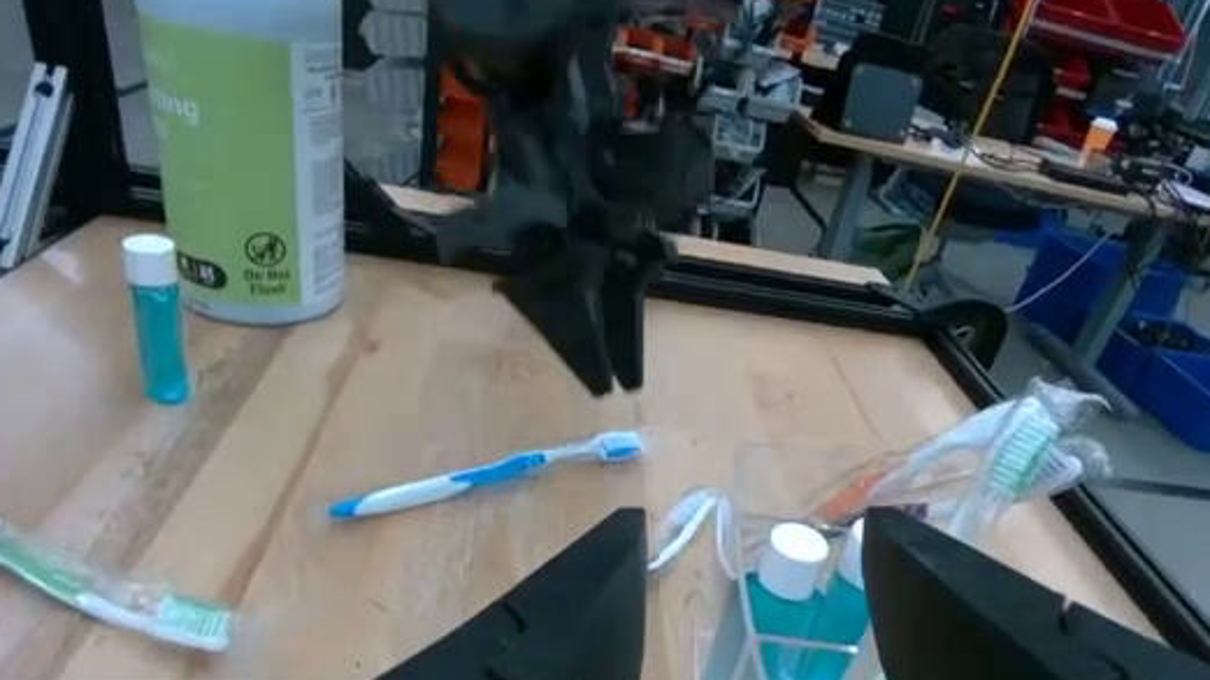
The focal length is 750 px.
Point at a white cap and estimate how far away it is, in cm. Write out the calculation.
Position in the image: (795, 555)
Endpoints: (780, 594), (806, 525)
Size in pixels = sqrt((806 - 780)**2 + (594 - 525)**2) = 74 px
Physical size ~ 2.8 cm
Depth = focal length * physical size / size in pixels = 750 * 2.8 / 74 = 28.4 cm
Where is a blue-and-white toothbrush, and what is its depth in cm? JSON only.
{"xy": [618, 446], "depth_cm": 45.9}
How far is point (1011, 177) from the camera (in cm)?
216.9
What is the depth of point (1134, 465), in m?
2.442
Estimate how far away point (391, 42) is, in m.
2.390
